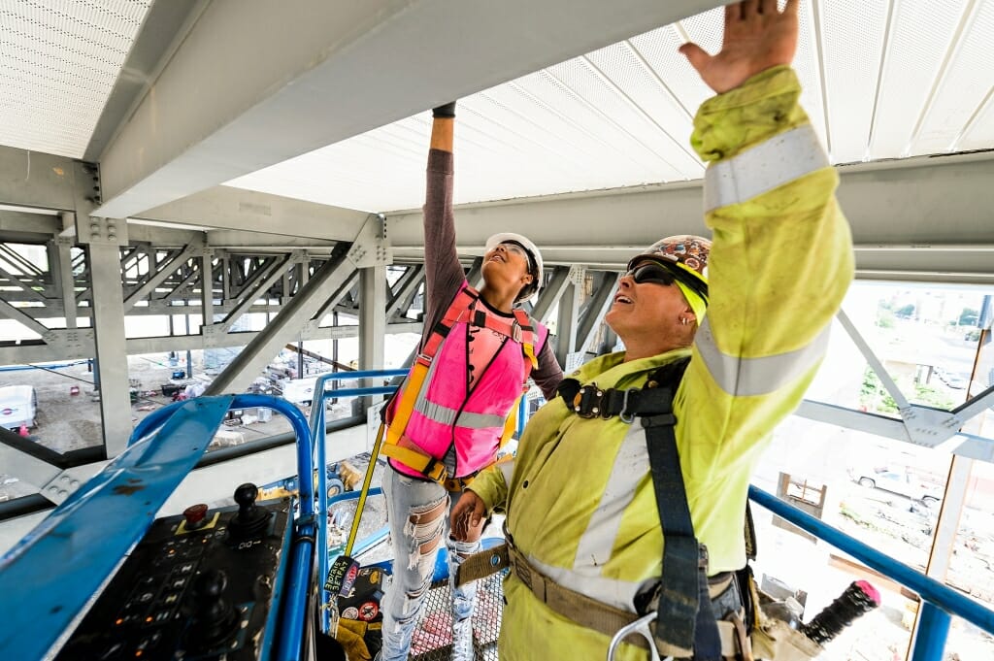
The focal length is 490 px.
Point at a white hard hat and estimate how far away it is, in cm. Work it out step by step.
Pixel: (531, 252)
Endpoints: (503, 232), (541, 287)
Size in pixels = √((541 - 503)² + (287 - 232)²) = 67 px
Physical size ≈ 23.9 cm
Distance from the camera = focal length × physical size / size in pixels = 490 × 23.9 / 67 = 174.8 cm
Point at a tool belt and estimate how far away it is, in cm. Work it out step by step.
Pixel: (596, 609)
Endpoints: (459, 569), (744, 630)
Size in pixels = √((744 - 459)² + (630 - 569)²) = 291 px
Physical size ≈ 57.5 cm
Distance from the camera = focal length × physical size / size in pixels = 490 × 57.5 / 291 = 96.8 cm
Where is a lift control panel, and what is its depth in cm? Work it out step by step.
Pixel: (193, 588)
Endpoints: (59, 660), (290, 529)
Size in pixels = √((290 - 59)² + (660 - 529)²) = 266 px
Physical size ≈ 48.3 cm
Distance from the camera = focal length × physical size / size in pixels = 490 × 48.3 / 266 = 89.0 cm
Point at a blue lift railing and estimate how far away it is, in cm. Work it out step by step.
Pixel: (323, 468)
Endpoints: (321, 629), (347, 373)
Size in pixels = √((347 - 321)² + (629 - 373)²) = 257 px
Physical size ≈ 93.4 cm
Distance from the camera = focal length × physical size / size in pixels = 490 × 93.4 / 257 = 178.1 cm
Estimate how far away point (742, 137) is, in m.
0.719
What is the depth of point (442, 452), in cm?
158.2
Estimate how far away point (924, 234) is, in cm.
141.6
